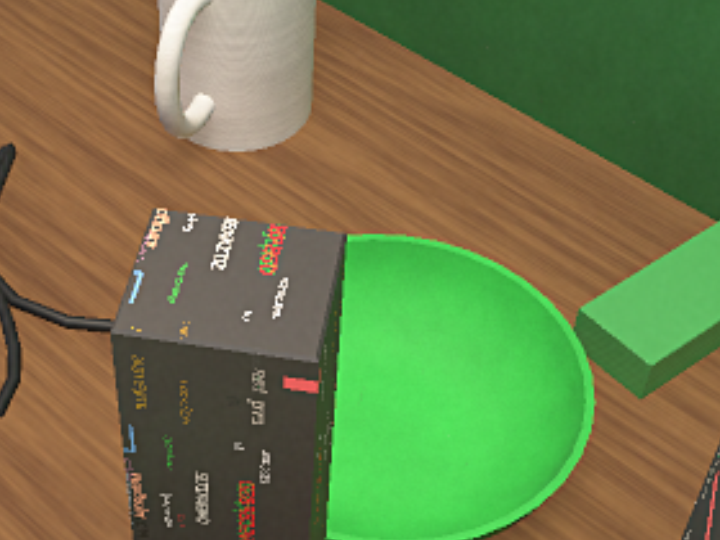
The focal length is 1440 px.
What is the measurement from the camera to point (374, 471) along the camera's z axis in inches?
20.10

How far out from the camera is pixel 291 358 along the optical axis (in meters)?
0.290

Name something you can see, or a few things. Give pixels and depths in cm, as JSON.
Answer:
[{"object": "block", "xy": [695, 299], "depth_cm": 55.7}, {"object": "bowl", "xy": [448, 399], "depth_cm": 53.6}, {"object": "mug", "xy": [235, 6], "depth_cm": 58.2}]

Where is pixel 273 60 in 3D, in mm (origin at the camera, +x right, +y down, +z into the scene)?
(-36, -86, 606)

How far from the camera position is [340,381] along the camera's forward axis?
53.9 centimetres

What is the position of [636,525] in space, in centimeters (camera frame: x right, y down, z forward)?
(9.5, 8.9, 50.6)

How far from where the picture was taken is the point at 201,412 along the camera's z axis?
30.6cm

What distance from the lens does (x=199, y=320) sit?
0.295 m

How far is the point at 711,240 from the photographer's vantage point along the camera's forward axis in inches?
22.84

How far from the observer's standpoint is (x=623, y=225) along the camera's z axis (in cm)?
61.3

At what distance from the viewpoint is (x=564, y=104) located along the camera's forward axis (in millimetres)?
865
